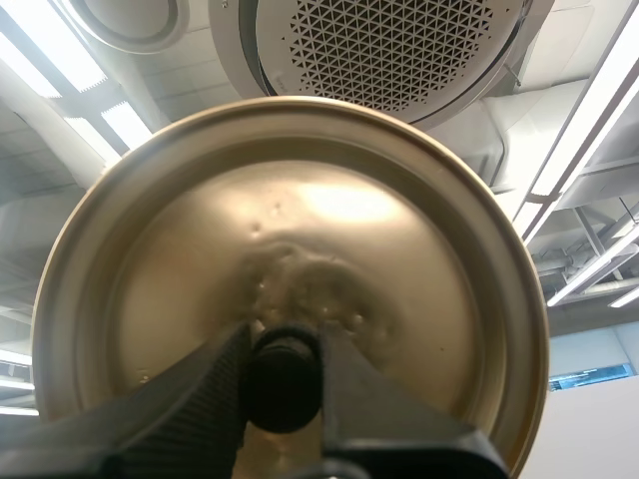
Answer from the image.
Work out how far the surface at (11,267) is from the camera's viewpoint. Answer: approximately 2.62 m
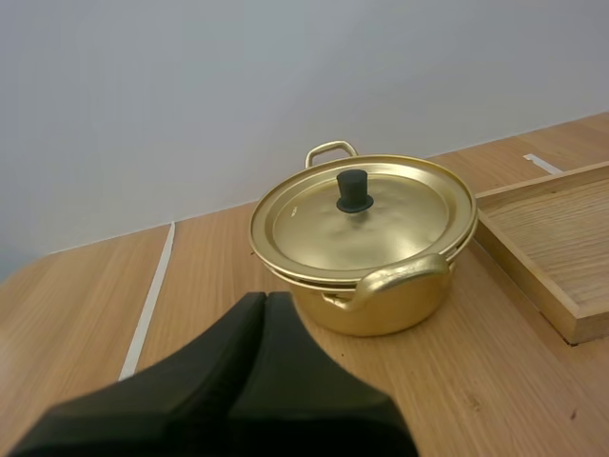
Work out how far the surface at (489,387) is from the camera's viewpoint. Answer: approximately 0.23 m
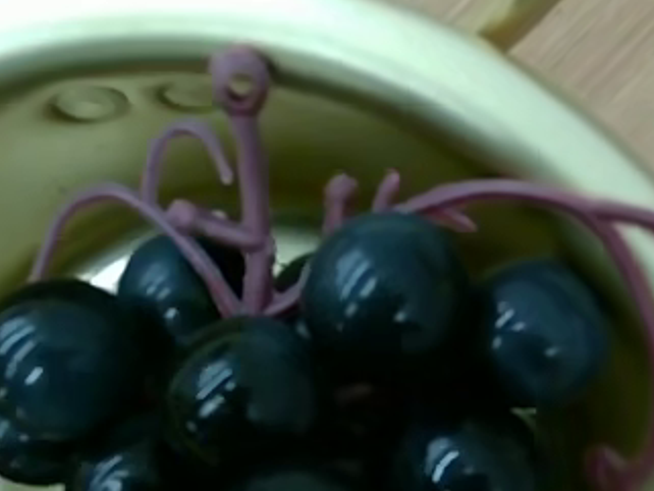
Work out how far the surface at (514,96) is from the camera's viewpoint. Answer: approximately 0.09 m
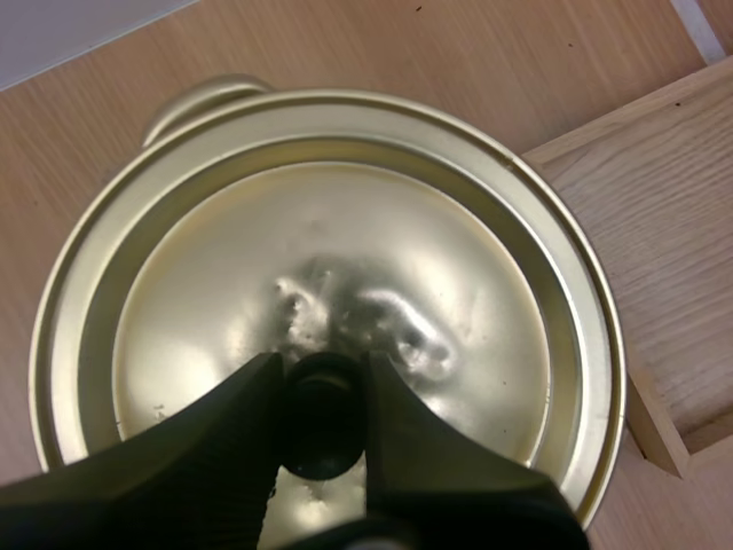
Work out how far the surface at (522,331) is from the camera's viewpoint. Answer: approximately 0.15 m
